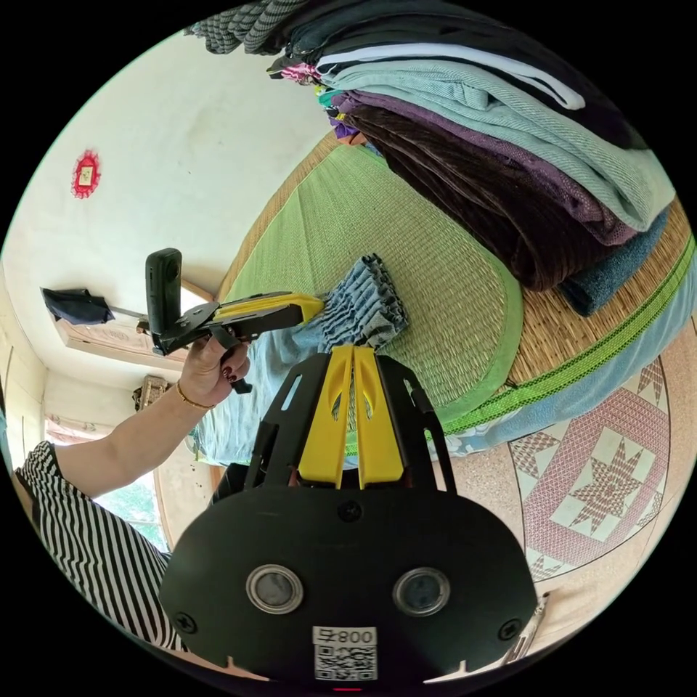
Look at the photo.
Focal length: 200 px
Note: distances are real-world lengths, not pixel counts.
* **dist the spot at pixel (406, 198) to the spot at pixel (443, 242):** 9 centimeters
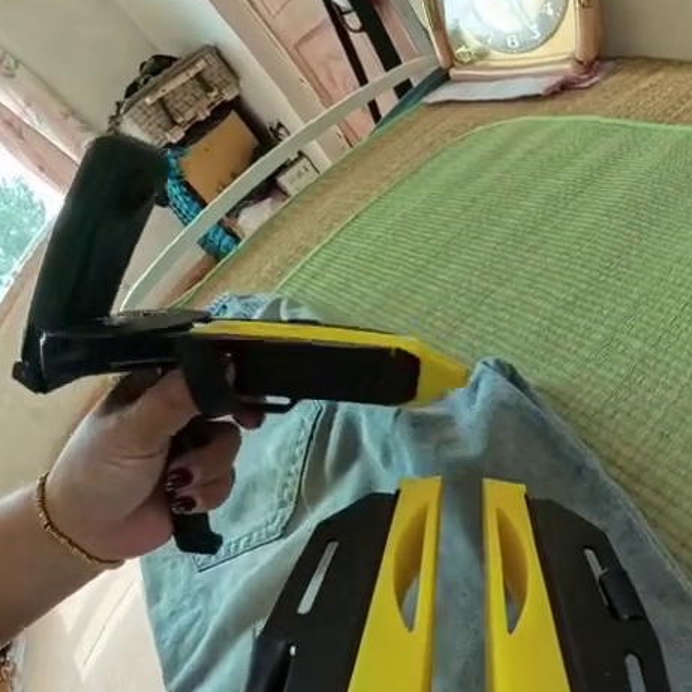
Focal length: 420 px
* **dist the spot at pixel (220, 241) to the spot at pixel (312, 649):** 197 centimeters
